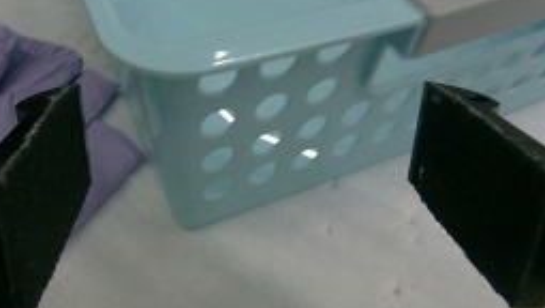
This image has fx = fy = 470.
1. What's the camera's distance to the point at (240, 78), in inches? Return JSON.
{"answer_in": 4.2}
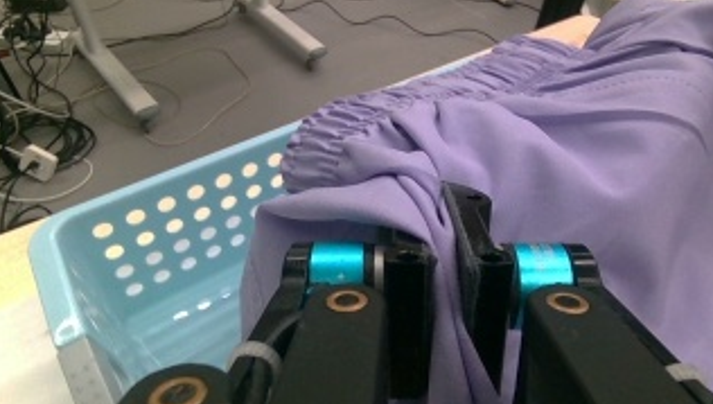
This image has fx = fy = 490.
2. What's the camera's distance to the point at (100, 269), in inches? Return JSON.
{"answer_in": 9.6}
